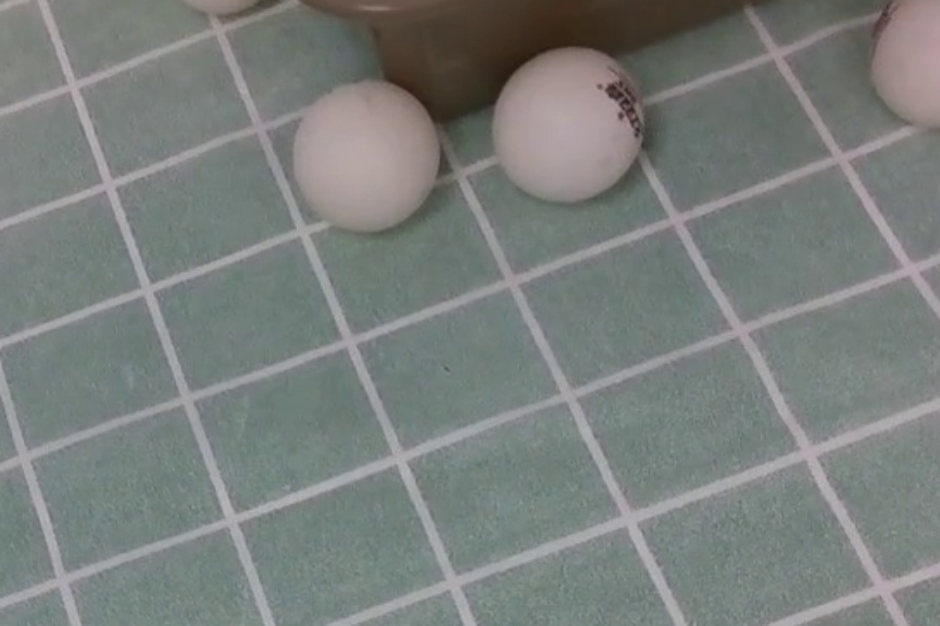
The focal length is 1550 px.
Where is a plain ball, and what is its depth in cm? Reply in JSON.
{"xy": [368, 143], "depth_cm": 40.7}
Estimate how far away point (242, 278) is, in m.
0.437
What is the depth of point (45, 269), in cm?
44.8
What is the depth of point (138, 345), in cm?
43.3
